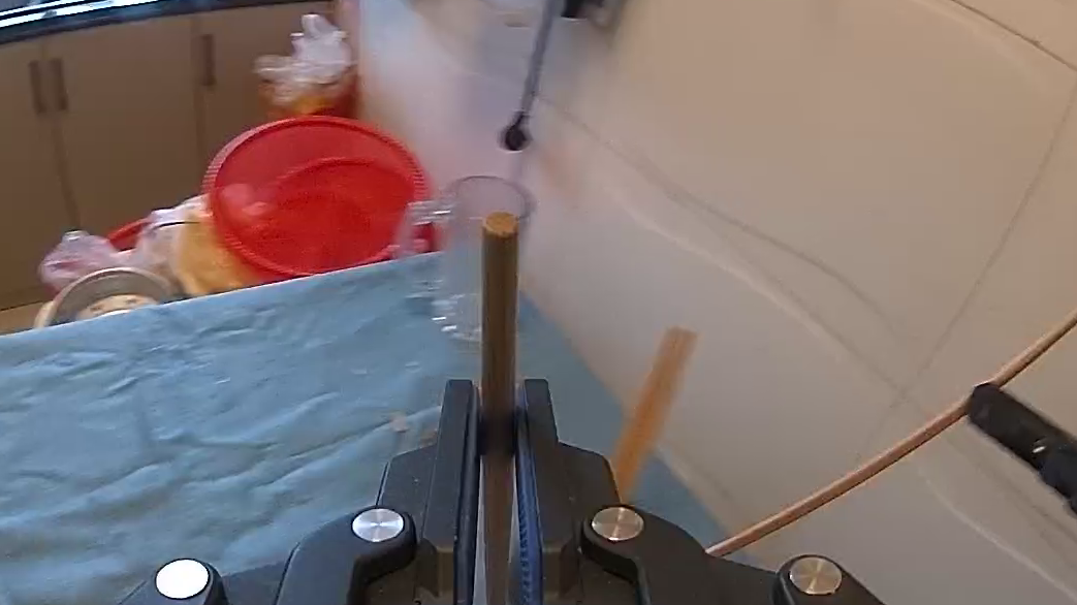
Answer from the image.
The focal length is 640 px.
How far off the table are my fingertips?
about 34.9 cm
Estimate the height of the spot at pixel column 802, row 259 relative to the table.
about 18.8 cm
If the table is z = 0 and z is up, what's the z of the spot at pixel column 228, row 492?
about 0.0 cm
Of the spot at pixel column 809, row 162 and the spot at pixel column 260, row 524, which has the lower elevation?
the spot at pixel column 260, row 524
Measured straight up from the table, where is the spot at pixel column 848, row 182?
about 27.4 cm
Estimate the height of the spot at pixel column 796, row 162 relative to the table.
about 26.1 cm
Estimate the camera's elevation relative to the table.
about 45.1 cm
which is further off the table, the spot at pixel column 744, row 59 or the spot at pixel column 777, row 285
the spot at pixel column 744, row 59
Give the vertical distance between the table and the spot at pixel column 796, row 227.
about 21.0 cm
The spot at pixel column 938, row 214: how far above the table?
about 29.8 cm
